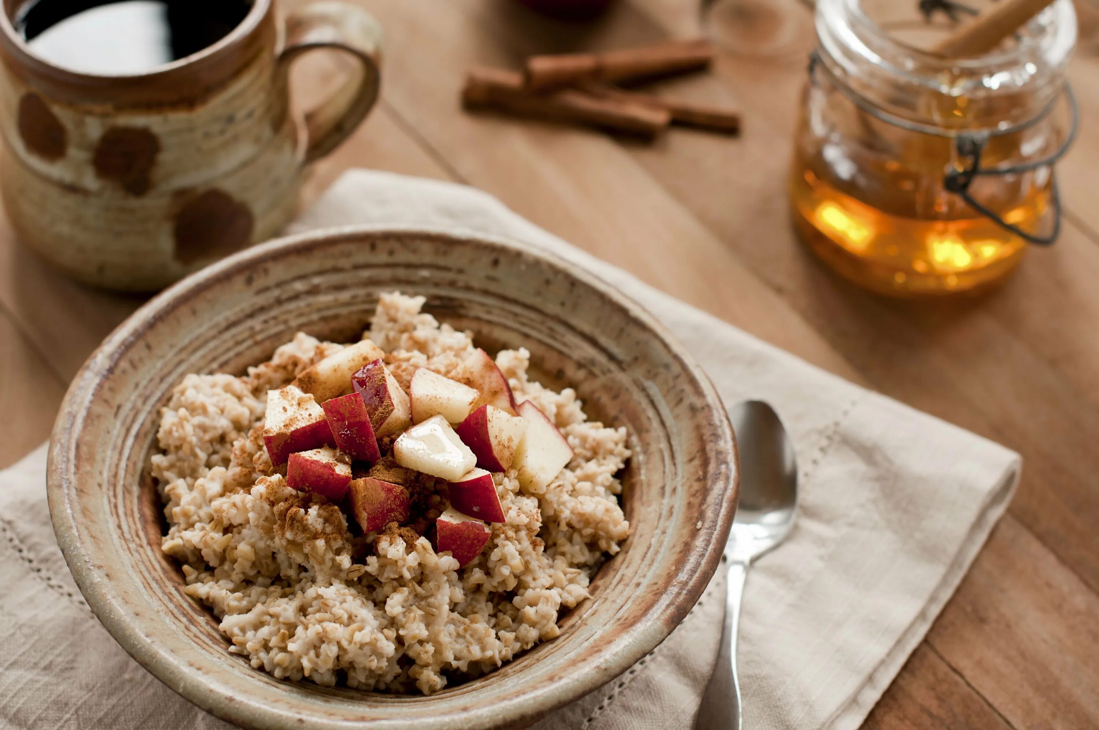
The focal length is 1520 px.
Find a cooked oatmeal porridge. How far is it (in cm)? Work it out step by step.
Pixel: (386, 505)
Endpoints: (162, 495), (620, 508)
Apparent span = √((620 − 162)² + (508 − 495)²) = 458 px
Real span ≈ 10.6 cm
Distance = focal length × real span ÷ apparent span = 1520 × 10.6 ÷ 458 = 35.2 cm
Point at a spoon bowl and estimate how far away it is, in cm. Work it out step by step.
Pixel: (762, 482)
Endpoints: (758, 556), (764, 403)
Apparent span = √((764 − 758)² + (556 − 403)²) = 153 px
Real span ≈ 4.1 cm
Distance = focal length × real span ÷ apparent span = 1520 × 4.1 ÷ 153 = 40.7 cm
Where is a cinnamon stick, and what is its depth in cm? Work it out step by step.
Pixel: (558, 104)
Endpoints: (466, 85), (666, 124)
Apparent span = √((666 − 466)² + (124 − 85)²) = 204 px
Real span ≈ 7.0 cm
Distance = focal length × real span ÷ apparent span = 1520 × 7.0 ÷ 204 = 52.2 cm
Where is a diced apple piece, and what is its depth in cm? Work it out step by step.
Pixel: (540, 450)
Endpoints: (536, 406), (541, 492)
Apparent span = √((541 − 536)² + (492 − 406)²) = 86 px
Real span ≈ 2.1 cm
Distance = focal length × real span ÷ apparent span = 1520 × 2.1 ÷ 86 = 37.1 cm
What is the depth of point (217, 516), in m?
0.351
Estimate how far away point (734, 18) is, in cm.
56.8
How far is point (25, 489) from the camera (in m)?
0.397
